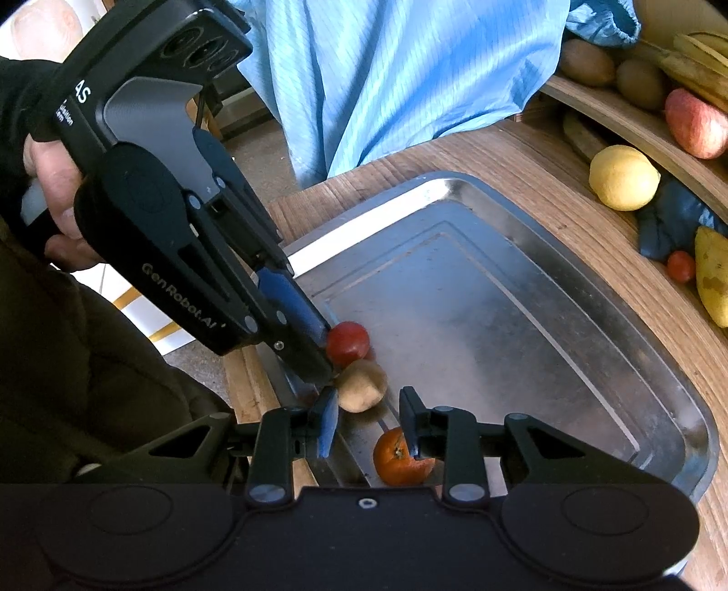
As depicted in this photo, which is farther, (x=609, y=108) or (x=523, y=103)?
(x=523, y=103)

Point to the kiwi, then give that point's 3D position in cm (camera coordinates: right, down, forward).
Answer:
(361, 386), at (-0.3, 3.1, 14.3)

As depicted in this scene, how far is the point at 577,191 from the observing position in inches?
9.73

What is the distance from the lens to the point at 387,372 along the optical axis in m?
0.20

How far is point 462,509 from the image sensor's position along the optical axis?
0.05 m

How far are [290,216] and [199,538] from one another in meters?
0.29

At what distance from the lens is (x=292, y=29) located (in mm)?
229

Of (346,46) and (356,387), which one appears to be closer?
(356,387)

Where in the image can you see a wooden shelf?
(637, 122)

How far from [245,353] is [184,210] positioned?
142 millimetres

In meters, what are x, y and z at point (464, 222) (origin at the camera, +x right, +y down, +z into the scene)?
(0.074, -0.070, 0.247)

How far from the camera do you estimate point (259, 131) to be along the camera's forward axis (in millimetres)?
2001

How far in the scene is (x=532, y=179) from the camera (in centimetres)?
26.5

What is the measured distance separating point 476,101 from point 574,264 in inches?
7.90

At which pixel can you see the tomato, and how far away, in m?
(347, 341), 0.183 m

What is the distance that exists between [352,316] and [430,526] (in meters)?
0.18

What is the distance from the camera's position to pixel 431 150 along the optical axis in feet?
1.02

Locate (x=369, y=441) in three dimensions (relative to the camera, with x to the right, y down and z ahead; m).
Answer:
(0.001, 0.070, 0.179)

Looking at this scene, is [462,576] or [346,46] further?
[346,46]

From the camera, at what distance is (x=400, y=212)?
0.854 ft
